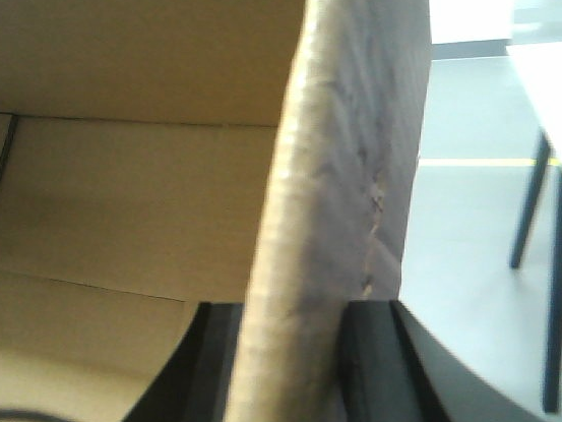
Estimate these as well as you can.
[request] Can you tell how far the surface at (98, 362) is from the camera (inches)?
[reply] The depth is 13.9 inches.
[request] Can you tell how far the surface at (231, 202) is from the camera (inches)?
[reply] The depth is 13.5 inches.
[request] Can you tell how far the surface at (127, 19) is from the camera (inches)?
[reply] The depth is 9.7 inches.
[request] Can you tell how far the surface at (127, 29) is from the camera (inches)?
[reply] The depth is 10.1 inches.
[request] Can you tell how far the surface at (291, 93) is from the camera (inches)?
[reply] The depth is 3.3 inches.
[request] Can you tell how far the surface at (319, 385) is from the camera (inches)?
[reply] The depth is 3.5 inches.
